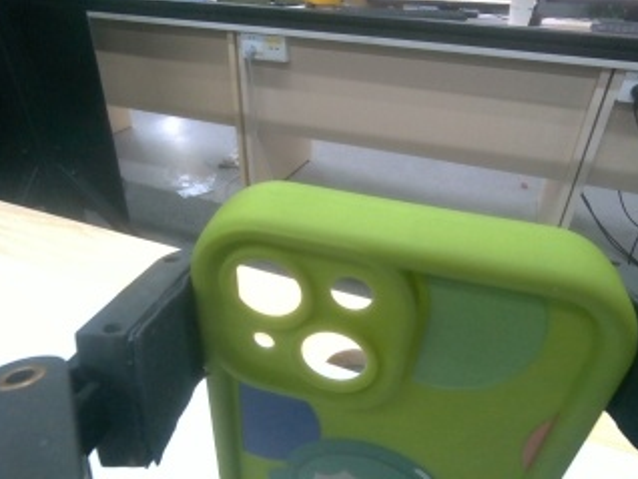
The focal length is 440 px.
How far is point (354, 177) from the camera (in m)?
2.102
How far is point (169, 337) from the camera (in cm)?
7.6
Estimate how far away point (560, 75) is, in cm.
123.0
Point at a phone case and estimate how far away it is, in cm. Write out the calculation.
Position in the image: (424, 363)
Opposite edges: (201, 330), (636, 330)
Apparent size = 636 − 201 = 435 px
Physical size ≈ 7.8 cm
Distance = focal length × physical size ÷ apparent size = 440 × 7.8 ÷ 435 = 7.9 cm
